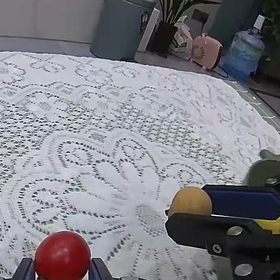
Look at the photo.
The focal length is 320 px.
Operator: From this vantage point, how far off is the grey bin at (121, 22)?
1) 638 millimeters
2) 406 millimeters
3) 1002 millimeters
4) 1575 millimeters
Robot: 4
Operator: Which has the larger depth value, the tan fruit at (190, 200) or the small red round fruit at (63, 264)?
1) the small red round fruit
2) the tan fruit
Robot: 2
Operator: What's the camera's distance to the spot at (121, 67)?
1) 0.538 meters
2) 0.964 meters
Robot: 1
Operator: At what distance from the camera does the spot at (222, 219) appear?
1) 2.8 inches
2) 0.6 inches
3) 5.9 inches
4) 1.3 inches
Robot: 3
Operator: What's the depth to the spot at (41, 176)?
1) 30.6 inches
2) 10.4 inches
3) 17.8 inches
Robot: 2
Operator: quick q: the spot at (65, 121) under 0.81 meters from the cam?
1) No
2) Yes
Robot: 2
